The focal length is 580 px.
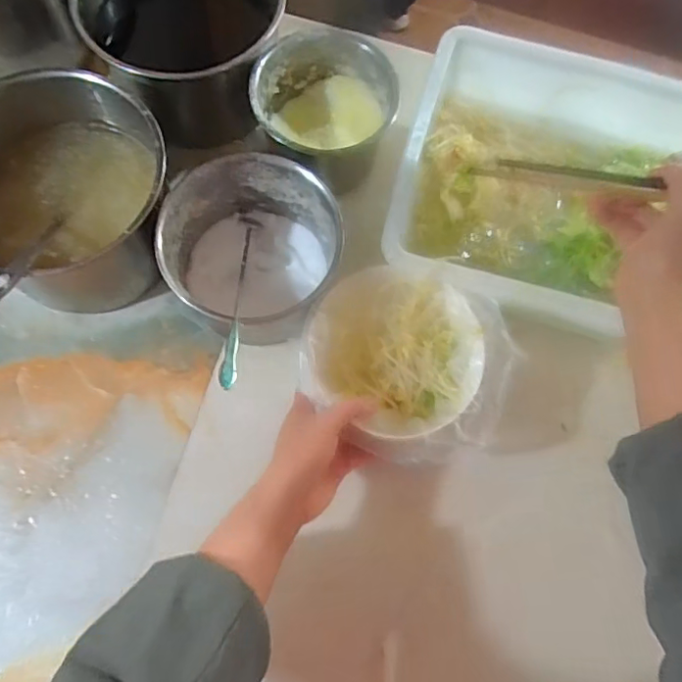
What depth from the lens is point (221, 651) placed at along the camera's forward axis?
351mm

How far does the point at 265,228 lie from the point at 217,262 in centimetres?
6.3

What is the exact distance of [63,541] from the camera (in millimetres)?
519

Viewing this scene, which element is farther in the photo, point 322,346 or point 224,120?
point 224,120

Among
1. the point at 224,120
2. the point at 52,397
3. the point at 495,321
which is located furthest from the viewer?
the point at 224,120

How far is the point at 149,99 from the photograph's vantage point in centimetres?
62.6

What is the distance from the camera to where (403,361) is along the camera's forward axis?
20.47 inches

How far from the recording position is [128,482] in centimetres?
53.4

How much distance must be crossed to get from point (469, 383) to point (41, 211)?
1.424 ft

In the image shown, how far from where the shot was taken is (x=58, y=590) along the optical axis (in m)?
0.508

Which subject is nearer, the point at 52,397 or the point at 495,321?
the point at 495,321

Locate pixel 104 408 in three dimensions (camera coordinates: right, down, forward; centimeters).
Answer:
(-22.9, 6.5, 55.8)

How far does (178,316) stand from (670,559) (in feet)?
1.491

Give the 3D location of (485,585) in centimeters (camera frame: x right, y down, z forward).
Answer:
(13.1, 22.1, 52.0)

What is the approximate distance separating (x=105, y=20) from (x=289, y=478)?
504 mm

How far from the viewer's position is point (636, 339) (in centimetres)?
42.1

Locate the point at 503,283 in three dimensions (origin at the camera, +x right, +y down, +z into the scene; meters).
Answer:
(0.139, -0.049, 0.491)

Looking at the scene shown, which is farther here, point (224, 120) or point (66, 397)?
point (224, 120)

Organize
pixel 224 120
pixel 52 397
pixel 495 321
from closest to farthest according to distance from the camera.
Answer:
pixel 495 321 < pixel 52 397 < pixel 224 120

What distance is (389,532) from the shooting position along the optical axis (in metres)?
0.524

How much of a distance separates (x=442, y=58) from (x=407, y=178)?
0.142 metres

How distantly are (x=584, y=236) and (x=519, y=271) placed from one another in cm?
7.1

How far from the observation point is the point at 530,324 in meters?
0.569
